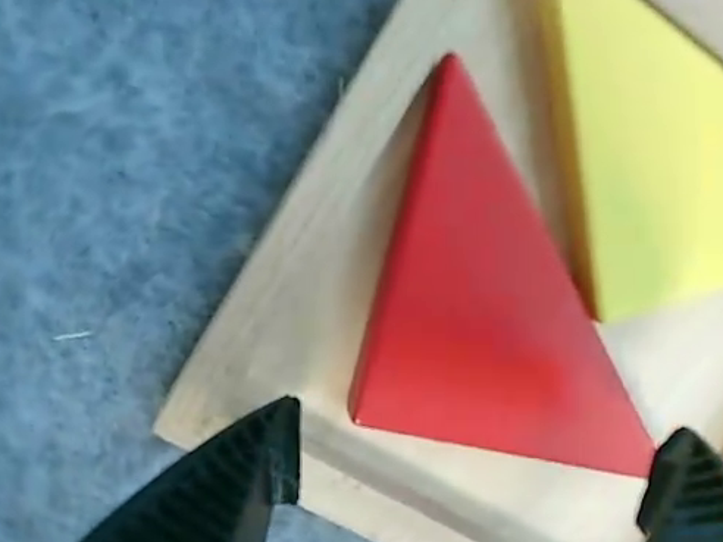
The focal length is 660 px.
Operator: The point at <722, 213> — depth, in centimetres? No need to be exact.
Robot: 13
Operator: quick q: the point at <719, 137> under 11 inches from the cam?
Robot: yes
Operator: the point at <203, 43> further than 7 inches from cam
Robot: no
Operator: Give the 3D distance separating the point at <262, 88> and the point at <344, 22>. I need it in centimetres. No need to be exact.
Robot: 2
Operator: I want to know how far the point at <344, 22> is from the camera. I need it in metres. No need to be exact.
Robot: 0.12
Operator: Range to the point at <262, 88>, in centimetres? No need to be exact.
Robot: 12
